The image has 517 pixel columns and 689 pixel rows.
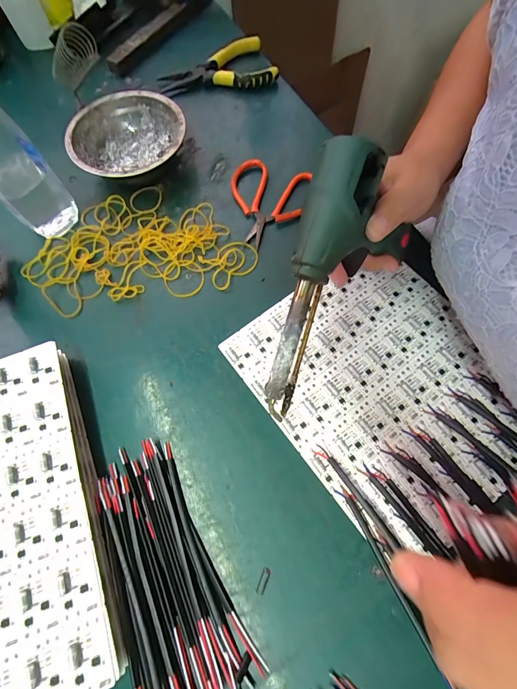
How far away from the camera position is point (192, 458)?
0.875 ft

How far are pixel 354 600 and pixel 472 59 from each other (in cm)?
44.1

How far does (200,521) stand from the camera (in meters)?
0.249

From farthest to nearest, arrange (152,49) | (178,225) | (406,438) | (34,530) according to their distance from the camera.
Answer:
(152,49) → (178,225) → (406,438) → (34,530)

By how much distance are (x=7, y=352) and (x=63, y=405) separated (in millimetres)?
107

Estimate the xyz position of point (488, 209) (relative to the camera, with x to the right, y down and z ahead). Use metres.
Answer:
(0.150, -0.088, 0.207)

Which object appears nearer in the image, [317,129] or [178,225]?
[178,225]

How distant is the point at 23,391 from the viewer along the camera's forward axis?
25.6 cm

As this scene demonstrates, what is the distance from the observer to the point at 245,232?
1.125 ft

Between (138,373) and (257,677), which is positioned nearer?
(257,677)

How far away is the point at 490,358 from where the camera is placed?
8.83 inches

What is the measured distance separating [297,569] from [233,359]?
17.2 centimetres

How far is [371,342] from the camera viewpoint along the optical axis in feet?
0.970

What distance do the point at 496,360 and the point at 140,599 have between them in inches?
11.68

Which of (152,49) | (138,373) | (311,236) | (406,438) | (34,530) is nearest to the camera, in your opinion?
(311,236)

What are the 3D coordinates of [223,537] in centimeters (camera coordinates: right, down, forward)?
(-2.7, 14.9, 24.6)

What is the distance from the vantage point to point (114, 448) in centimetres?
27.1

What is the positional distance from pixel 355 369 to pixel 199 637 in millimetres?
229

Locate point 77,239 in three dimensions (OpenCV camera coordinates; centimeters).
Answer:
(-19.4, -11.2, 34.1)

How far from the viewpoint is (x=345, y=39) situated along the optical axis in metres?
0.706

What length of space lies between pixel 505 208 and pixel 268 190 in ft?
0.776

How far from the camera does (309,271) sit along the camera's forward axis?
7.94 inches

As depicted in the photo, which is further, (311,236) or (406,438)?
(406,438)
